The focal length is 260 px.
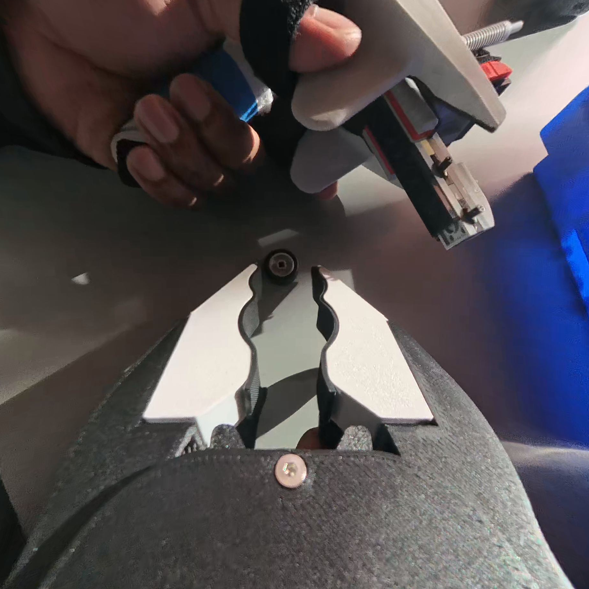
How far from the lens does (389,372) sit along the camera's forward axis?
0.08 meters

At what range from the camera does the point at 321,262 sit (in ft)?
0.53

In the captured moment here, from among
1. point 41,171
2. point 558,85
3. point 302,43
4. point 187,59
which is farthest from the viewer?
point 558,85

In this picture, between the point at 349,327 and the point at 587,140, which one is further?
the point at 587,140

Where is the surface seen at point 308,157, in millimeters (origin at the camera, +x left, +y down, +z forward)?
(-9, -80, 150)

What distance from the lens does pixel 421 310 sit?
0.522 ft

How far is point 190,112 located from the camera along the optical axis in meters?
0.11

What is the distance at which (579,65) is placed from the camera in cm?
21.4

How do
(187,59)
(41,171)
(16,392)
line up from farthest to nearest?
(41,171), (16,392), (187,59)

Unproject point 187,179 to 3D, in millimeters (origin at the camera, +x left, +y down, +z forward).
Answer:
(51, -55, 122)

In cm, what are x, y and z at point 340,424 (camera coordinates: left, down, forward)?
(-1.4, 3.8, 7.5)

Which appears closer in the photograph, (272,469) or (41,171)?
(272,469)

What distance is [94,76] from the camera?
106 mm

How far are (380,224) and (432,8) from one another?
0.320ft

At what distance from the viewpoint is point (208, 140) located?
0.12 m

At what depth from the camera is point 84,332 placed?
0.14m

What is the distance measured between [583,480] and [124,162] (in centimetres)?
28.5

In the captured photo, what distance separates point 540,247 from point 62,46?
10.69 inches

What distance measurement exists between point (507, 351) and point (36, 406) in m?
0.26

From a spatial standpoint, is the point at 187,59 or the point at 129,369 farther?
the point at 129,369

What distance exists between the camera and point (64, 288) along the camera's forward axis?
14.8cm

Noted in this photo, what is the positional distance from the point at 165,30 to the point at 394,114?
0.10 m

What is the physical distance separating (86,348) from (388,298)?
0.17 m
